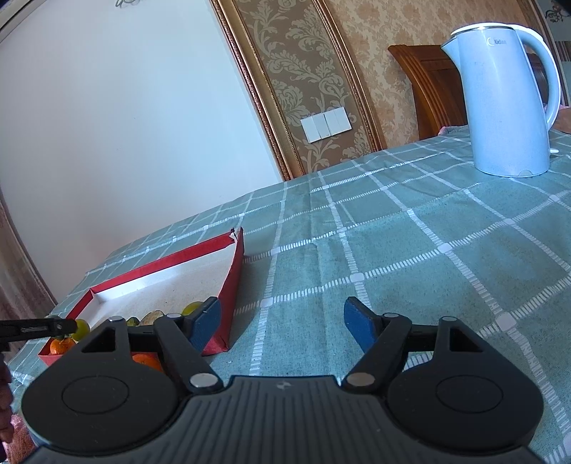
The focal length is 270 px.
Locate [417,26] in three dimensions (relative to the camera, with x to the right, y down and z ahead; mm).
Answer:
(637, -1006, 848)

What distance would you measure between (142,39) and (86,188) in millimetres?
634

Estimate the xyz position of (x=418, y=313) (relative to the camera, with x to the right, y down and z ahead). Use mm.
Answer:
(98, 55, 171)

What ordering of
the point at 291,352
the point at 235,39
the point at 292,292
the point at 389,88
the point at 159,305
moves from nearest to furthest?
1. the point at 291,352
2. the point at 292,292
3. the point at 159,305
4. the point at 235,39
5. the point at 389,88

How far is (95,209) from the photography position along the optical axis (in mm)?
873

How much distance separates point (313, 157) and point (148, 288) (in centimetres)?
71.5

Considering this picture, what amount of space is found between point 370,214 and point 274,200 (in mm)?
271

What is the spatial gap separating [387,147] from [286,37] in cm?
59.7

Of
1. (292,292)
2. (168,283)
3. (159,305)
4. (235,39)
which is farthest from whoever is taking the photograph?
(235,39)

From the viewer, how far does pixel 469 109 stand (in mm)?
306

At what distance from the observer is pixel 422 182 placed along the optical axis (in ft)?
1.240

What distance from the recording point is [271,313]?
9.33 inches

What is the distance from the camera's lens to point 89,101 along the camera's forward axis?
2.425 feet

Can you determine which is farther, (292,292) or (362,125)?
(362,125)

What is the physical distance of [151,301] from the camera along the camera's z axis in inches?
13.49

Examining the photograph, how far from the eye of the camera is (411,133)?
1.003 metres

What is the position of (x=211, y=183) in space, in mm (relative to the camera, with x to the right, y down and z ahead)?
(-262, -200, 947)

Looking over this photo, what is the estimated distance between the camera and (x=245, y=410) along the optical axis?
46 mm

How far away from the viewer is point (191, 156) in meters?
0.901

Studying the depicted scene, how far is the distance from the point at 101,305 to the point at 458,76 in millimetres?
1511

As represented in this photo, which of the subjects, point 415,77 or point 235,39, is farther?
point 415,77

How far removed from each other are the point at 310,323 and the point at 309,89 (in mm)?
858

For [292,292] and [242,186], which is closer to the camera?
[292,292]
